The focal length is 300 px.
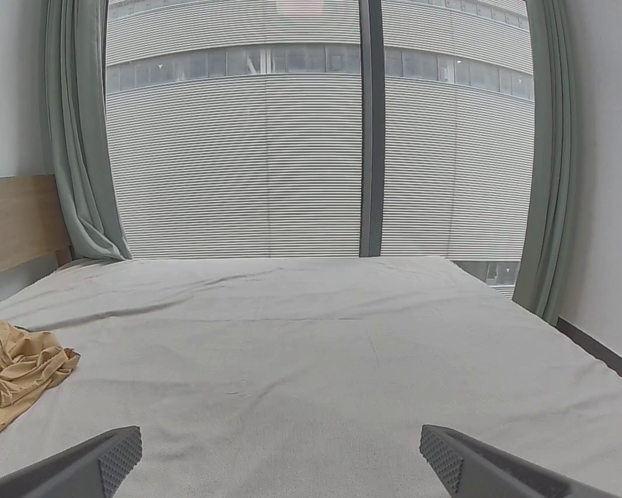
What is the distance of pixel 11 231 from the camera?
931 mm

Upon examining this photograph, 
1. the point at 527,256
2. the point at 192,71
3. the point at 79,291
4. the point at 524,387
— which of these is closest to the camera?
the point at 524,387

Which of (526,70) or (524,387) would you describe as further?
(526,70)

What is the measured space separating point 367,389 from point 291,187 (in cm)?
117.9

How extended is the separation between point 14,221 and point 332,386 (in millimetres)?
1452

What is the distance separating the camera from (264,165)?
1.483 meters

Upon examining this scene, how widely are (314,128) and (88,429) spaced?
58.72 inches

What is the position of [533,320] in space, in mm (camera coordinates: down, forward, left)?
(199, 784, -672)

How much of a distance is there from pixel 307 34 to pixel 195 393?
5.413ft

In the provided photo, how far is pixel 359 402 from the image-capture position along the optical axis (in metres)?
0.474

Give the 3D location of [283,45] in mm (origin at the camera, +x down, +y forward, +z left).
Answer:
(-1037, 1383, 117)

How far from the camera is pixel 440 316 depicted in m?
0.813

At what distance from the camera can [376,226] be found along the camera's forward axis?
150.0 centimetres

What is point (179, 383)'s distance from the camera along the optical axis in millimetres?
502

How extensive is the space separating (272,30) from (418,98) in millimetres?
803

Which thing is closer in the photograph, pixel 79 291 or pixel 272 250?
pixel 79 291

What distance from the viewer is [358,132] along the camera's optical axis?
1.523 m

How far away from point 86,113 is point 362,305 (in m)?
1.507

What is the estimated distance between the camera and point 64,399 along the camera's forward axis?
41.2 cm

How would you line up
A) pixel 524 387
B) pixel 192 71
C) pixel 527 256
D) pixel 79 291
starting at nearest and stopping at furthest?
pixel 524 387
pixel 79 291
pixel 192 71
pixel 527 256

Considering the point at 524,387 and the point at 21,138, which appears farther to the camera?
the point at 21,138

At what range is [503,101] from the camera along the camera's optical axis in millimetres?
1431

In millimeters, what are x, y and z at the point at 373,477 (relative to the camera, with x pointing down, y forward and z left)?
(291, 323, -87)
